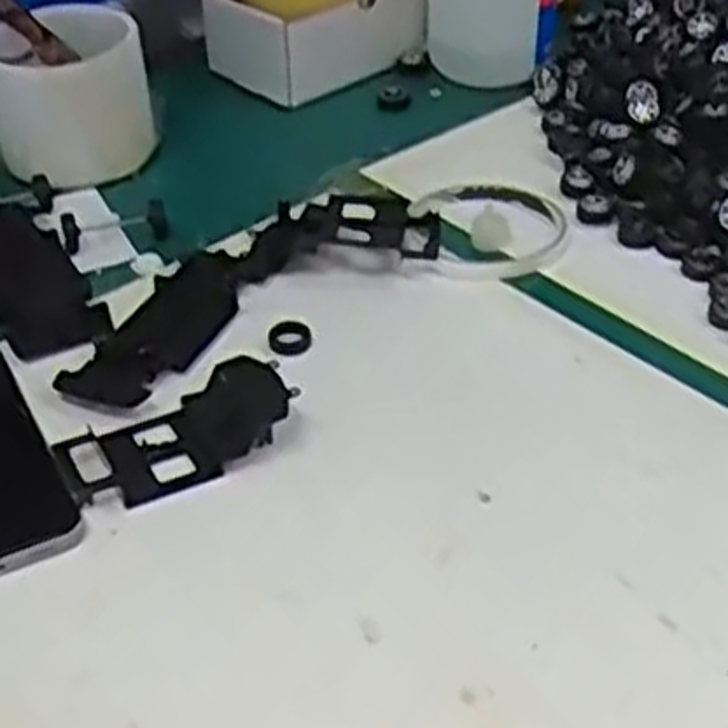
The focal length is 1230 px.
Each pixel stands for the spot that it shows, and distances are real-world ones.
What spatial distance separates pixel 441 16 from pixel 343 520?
411 mm

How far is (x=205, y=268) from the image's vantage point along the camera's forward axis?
1.992ft

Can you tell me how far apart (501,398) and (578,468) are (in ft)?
0.18

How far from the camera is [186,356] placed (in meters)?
0.56

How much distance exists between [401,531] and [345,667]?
0.206 feet

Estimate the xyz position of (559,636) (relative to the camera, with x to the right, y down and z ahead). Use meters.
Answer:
(0.069, 0.096, 0.431)

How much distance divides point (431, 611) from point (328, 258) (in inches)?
8.87

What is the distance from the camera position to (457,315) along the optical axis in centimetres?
58.1

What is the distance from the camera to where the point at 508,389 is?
53.5 cm

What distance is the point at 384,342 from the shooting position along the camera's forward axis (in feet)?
1.85

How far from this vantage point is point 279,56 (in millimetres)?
742

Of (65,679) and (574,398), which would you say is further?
(574,398)

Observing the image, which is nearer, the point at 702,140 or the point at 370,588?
the point at 370,588

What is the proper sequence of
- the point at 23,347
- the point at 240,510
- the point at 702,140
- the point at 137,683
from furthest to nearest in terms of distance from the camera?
the point at 702,140 → the point at 23,347 → the point at 240,510 → the point at 137,683

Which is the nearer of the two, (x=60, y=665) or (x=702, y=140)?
(x=60, y=665)

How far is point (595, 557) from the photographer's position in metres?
0.46

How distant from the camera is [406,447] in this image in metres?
0.50

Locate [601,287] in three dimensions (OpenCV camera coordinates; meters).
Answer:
(0.117, -0.038, 0.607)

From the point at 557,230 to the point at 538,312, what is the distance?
0.235ft

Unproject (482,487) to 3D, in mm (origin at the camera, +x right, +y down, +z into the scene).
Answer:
(47, 49, 485)

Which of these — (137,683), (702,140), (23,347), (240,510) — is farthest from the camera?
(702,140)

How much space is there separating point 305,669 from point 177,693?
44mm

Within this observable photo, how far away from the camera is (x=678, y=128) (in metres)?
0.65
